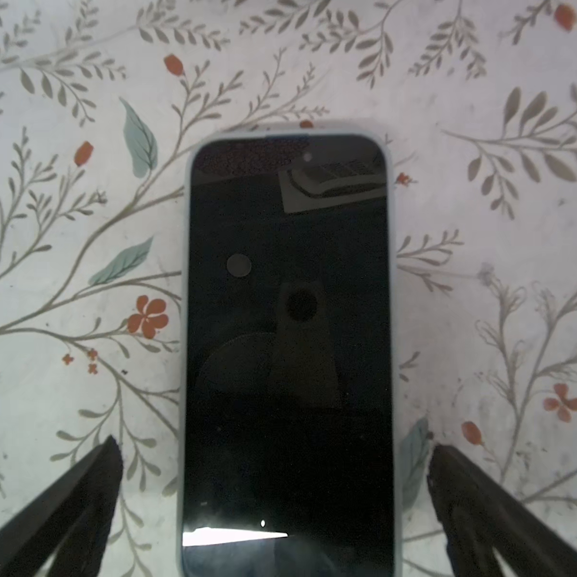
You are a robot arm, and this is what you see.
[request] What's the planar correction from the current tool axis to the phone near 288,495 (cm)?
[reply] right by 0.3 / down by 2.6
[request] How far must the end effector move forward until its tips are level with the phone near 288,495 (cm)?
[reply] 0.8
